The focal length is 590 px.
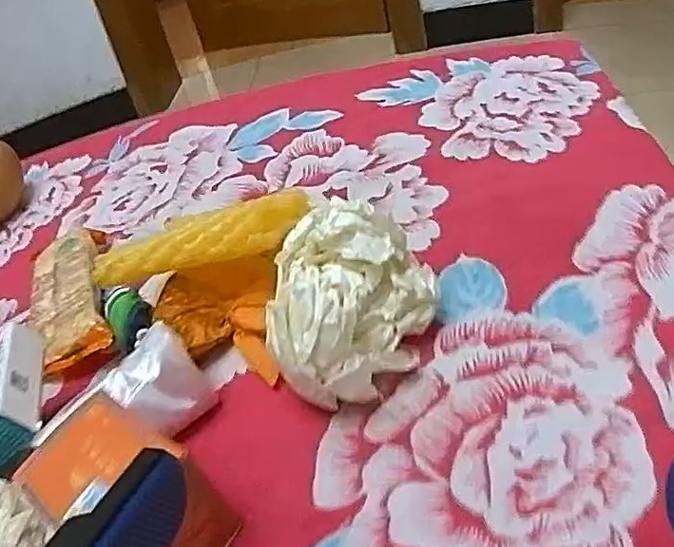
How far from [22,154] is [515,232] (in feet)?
7.106

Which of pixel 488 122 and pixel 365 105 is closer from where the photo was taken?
pixel 488 122

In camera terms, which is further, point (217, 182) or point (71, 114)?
point (71, 114)

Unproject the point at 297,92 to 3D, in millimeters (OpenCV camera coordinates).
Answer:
(-31, -131, 411)

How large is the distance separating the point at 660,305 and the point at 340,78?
0.290 metres

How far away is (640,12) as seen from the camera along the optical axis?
1703mm

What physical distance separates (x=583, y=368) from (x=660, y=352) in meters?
0.030

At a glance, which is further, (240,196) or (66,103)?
(66,103)

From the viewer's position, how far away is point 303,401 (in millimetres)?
213

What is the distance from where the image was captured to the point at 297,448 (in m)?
0.199

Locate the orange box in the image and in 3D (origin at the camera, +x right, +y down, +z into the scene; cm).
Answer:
[88,445], at (-7.4, 4.9, 15.4)

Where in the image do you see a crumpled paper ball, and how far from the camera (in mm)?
(346,311), 188 mm

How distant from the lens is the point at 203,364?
238 mm

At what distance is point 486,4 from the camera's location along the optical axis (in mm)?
1631

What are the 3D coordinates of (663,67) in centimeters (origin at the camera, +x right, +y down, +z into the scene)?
(90.3, -59.8, 139.2)

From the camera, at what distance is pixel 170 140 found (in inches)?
16.12

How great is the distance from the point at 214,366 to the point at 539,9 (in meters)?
1.788

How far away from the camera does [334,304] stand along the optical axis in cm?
18.8

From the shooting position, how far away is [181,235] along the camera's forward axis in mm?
230
